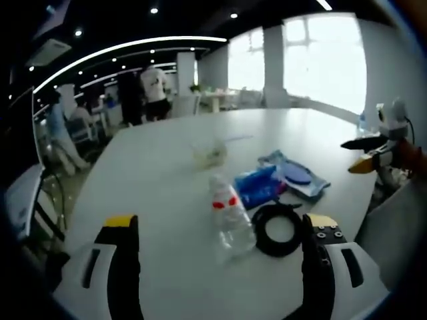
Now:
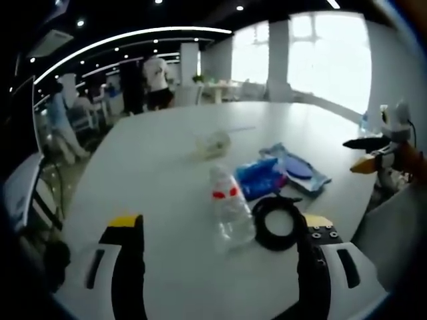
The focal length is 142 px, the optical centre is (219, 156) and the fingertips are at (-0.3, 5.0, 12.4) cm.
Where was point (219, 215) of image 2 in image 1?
[219, 224]
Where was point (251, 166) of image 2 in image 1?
[250, 175]
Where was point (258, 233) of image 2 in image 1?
[259, 240]
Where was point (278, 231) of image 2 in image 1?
[279, 238]
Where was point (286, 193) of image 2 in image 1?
[285, 199]
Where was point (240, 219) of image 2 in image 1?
[240, 228]
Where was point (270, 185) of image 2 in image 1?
[269, 192]
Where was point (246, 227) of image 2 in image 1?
[246, 235]
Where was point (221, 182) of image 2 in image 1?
[220, 192]
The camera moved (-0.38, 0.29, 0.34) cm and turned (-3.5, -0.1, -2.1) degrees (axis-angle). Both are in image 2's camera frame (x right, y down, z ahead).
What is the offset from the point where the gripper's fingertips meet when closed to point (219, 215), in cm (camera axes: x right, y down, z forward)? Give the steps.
In image 1: (219, 224)
Lens distortion: small
With the camera's turn undone = (219, 224) rotated by (3.5, 0.1, 2.1) degrees = (217, 214)
Parallax in x = 217 - 219 = -2 px, too small to triangulate
Depth by eye ≈ 21.5 cm
Right of the camera ≈ 0.1 cm
Down from the camera ≈ 9.4 cm
From the fingertips = (right, down, depth) - fingertips = (0.1, 9.4, 21.5) - (-0.3, 5.0, 12.4) = (0.4, 4.4, 9.1) cm
Is that point where the fingertips would close? no
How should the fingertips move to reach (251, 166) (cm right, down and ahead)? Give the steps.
In image 1: (250, 175)
Lens distortion: small
With the camera's turn undone = (250, 175) rotated by (3.5, 0.1, 2.1) degrees = (250, 167)
Parallax in x = 250 - 251 = -1 px, too small to triangulate
Depth by eye ≈ 30.7 cm
Right of the camera = (x - centre x) * depth / focal length = (251 - 219) * 30.7 / 142 = 6.9 cm
Down from the camera = (y - centre y) * depth / focal length = (166 - 156) * 30.7 / 142 = 2.2 cm
From the fingertips = (right, down, depth) - fingertips = (6.9, 2.2, 30.7) - (-0.3, 5.0, 12.4) = (7.2, -2.8, 18.3) cm
Is that point where the fingertips would close? no
